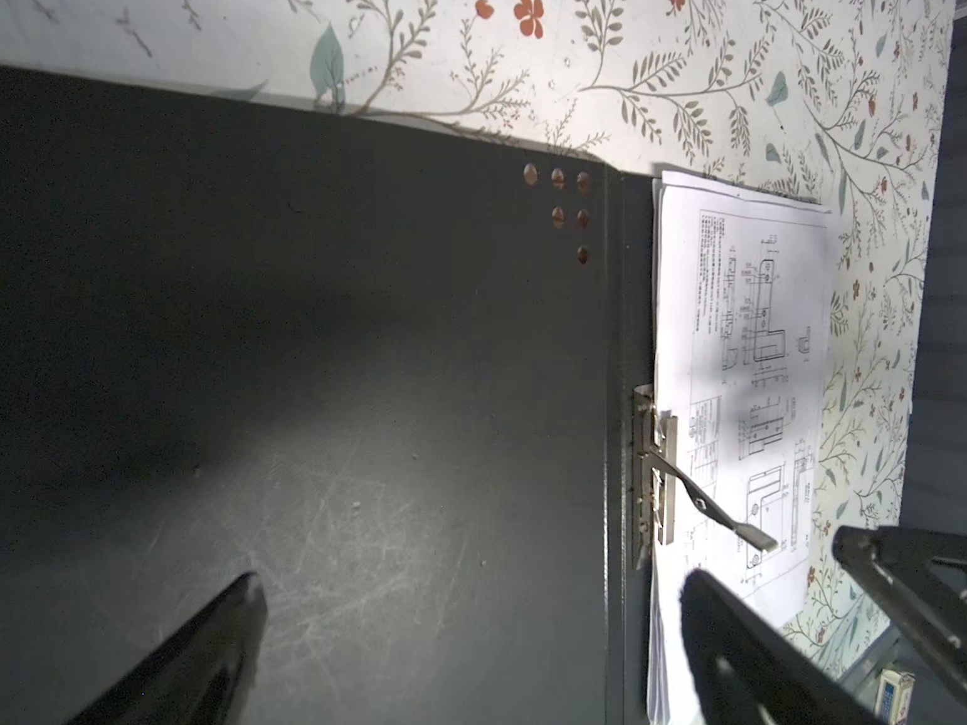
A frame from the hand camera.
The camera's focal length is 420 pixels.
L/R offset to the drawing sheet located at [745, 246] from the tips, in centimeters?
17.5 centimeters to the right
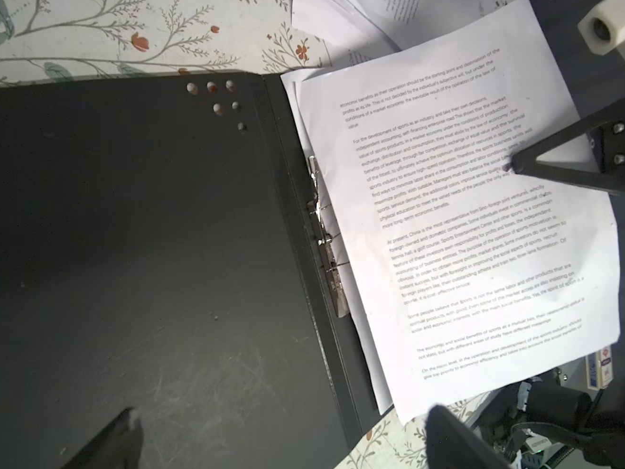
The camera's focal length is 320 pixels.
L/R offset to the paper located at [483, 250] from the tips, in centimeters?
17.5 centimeters to the right
